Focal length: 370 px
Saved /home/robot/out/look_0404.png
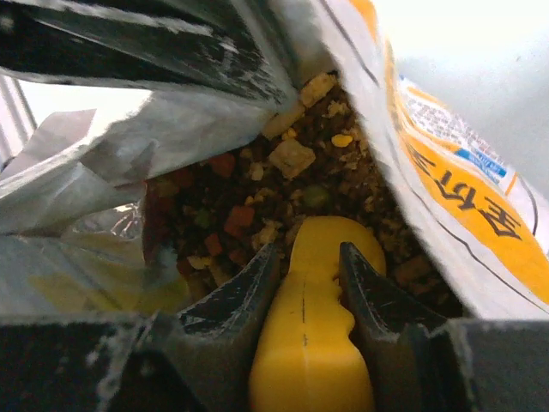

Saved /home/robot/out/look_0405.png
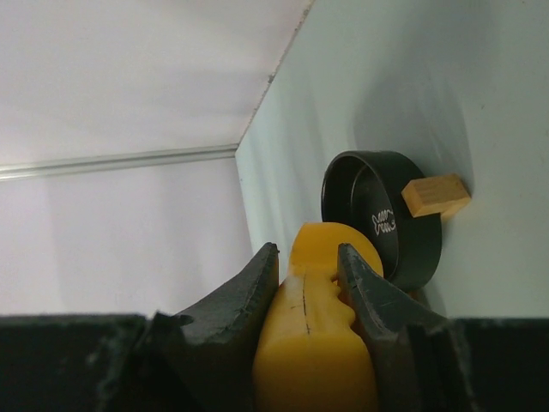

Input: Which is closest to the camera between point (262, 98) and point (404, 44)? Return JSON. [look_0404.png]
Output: {"estimate": "point (262, 98)"}
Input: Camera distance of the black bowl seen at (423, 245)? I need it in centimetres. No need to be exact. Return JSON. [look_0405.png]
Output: {"estimate_cm": 25}
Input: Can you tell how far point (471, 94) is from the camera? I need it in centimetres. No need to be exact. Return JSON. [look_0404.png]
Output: {"estimate_cm": 34}
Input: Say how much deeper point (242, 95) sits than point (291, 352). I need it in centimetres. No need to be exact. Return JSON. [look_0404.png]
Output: {"estimate_cm": 4}
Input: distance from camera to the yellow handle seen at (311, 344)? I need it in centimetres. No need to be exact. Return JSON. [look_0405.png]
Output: {"estimate_cm": 7}
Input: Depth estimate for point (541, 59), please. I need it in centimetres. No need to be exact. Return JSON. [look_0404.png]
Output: {"estimate_cm": 33}
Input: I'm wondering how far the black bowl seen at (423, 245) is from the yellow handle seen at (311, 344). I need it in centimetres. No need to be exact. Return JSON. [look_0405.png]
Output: {"estimate_cm": 21}
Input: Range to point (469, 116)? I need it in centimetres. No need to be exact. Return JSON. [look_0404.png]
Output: {"estimate_cm": 34}
